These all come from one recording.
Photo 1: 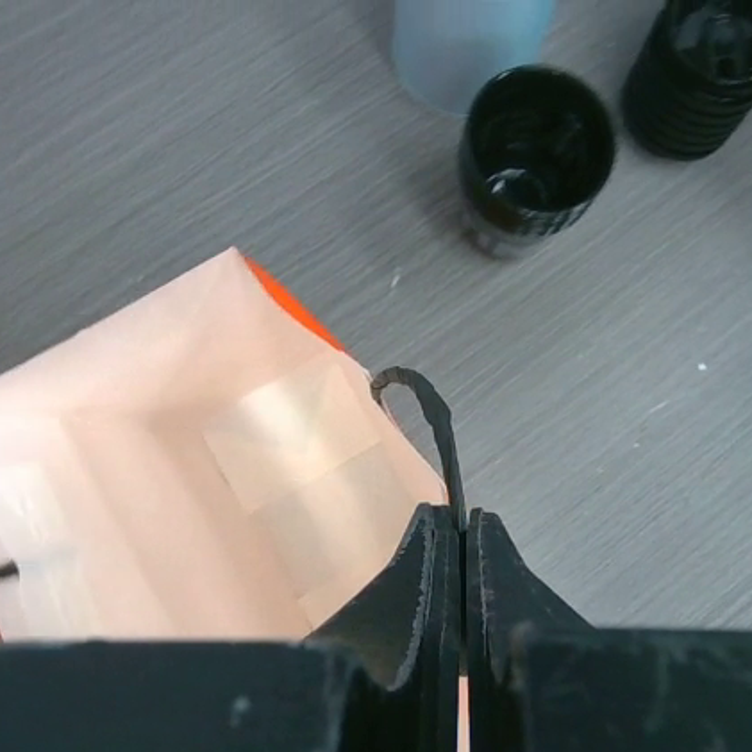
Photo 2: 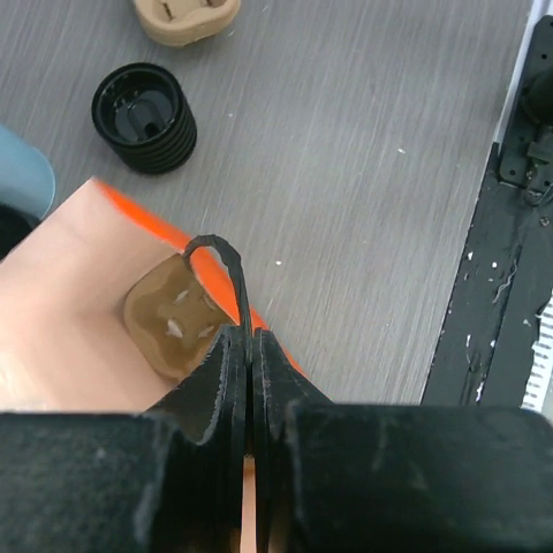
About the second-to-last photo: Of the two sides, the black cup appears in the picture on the right.
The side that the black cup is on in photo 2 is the left.
